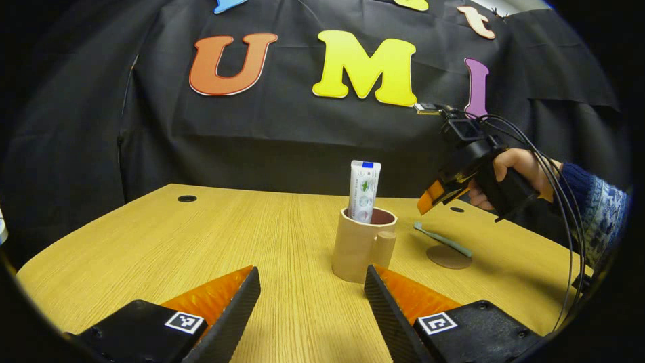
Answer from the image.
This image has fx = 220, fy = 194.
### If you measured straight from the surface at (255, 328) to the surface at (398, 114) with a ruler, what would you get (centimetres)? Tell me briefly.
roughly 69.7 cm

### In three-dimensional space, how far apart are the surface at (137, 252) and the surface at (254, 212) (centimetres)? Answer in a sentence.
It comes to 27.7 cm.

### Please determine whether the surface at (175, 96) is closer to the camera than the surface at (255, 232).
no

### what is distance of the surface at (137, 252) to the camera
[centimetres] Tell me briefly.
About 21.8 cm.

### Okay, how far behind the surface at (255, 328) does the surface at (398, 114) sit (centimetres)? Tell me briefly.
Looks like 47.7 cm.

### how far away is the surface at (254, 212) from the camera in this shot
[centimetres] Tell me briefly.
Around 46.3 cm.

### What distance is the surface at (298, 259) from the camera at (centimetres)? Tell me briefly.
About 30.0 cm.

